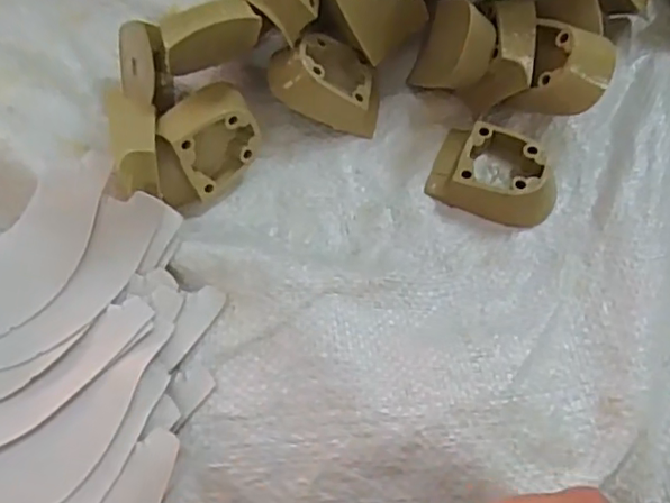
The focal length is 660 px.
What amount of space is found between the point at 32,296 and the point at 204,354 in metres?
0.074

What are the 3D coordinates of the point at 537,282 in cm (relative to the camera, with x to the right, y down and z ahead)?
(8.7, 1.3, 28.6)

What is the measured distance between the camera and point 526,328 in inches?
10.64

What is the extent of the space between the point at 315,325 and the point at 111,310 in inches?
3.24

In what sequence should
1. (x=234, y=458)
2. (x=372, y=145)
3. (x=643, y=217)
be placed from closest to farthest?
(x=234, y=458) → (x=643, y=217) → (x=372, y=145)

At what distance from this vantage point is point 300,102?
0.310 metres

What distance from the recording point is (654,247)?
28.3 cm

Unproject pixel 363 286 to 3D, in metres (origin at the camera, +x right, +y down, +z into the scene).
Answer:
(0.012, 0.015, 0.277)

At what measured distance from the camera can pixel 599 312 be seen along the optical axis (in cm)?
27.7

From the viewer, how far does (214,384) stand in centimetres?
25.8

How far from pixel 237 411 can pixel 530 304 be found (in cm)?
12.8

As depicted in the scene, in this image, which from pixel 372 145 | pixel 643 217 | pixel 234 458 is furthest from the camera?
pixel 372 145

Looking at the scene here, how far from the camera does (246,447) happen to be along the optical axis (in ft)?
0.815

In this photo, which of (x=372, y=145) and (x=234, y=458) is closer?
(x=234, y=458)

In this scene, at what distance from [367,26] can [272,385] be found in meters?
0.171

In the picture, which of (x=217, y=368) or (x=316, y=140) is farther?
(x=316, y=140)

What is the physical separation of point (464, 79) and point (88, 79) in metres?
0.187

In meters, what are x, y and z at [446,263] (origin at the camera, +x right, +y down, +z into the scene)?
(0.049, 0.005, 0.291)

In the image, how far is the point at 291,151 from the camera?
0.321 m

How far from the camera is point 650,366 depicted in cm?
26.2

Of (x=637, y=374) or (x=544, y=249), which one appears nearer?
(x=637, y=374)

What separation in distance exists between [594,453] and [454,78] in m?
0.168

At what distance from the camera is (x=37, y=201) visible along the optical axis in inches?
10.84
